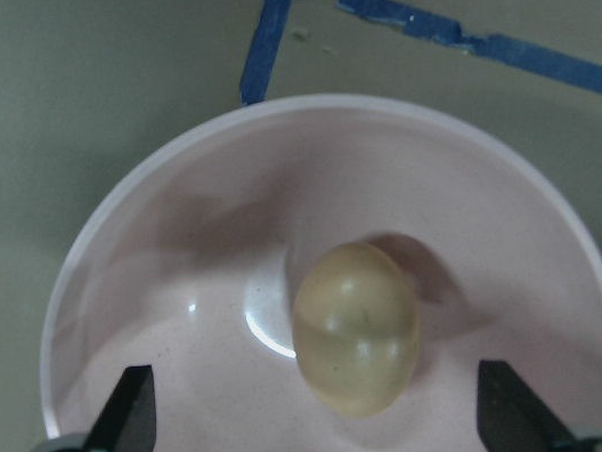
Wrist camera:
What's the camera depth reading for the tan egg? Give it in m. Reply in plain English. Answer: The camera depth at the tan egg is 0.163 metres.
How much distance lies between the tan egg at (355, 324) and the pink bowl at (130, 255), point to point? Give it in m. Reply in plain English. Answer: The tan egg and the pink bowl are 0.072 metres apart.
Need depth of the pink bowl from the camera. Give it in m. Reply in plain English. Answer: Relative to the camera, the pink bowl sits at a depth of 0.161 metres.
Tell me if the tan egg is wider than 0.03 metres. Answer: yes
